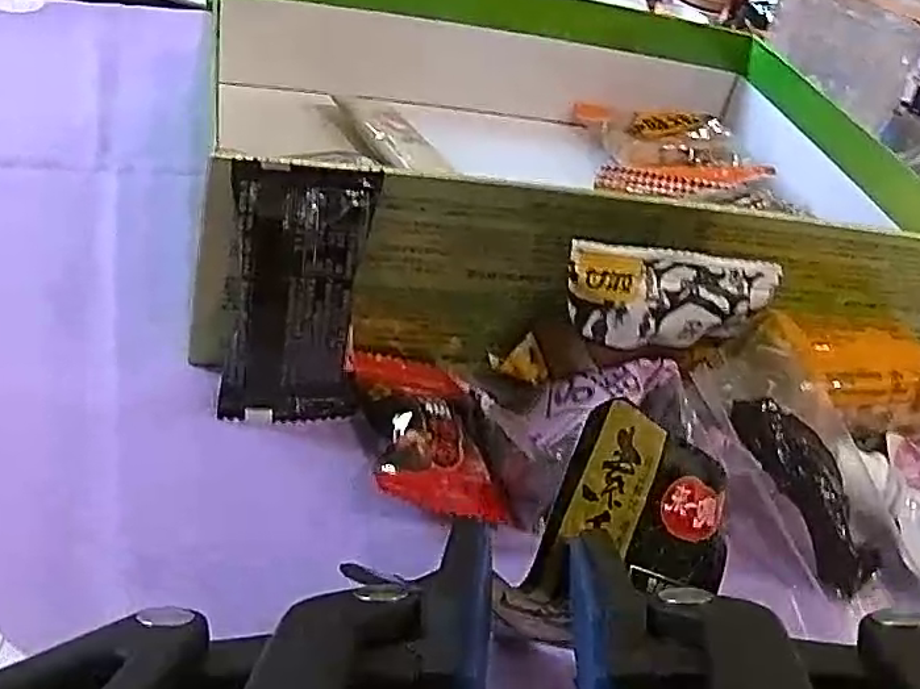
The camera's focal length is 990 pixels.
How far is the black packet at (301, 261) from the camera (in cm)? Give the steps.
Physical span ≈ 7.0 cm
Edge pixels: (290, 423), (308, 163)
Span in pixels = √((308 - 290)² + (423 - 163)²) = 261 px
Distance from the camera = focal length · physical span / span in pixels = 990 · 7.0 / 261 = 26.6 cm
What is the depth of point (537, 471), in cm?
23.9
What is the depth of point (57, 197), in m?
0.321
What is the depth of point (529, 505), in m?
0.246
